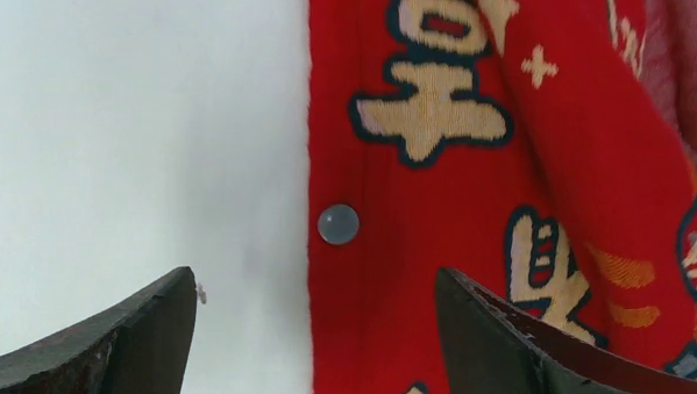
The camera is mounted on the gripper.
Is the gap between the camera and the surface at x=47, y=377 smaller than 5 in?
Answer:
Yes
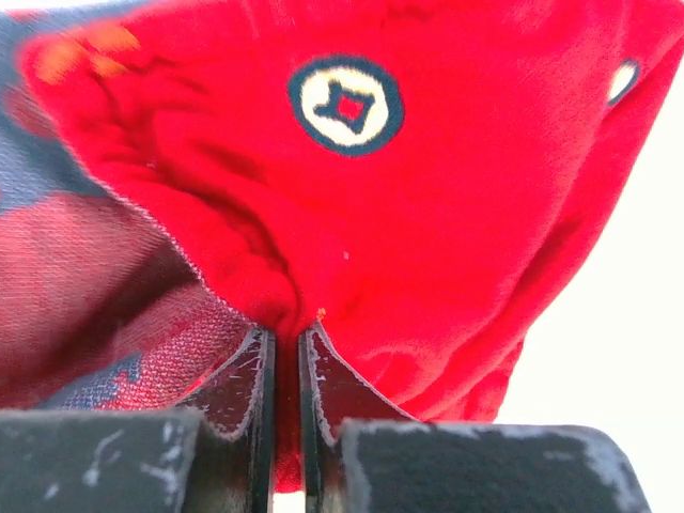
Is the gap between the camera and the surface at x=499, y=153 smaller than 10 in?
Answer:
Yes
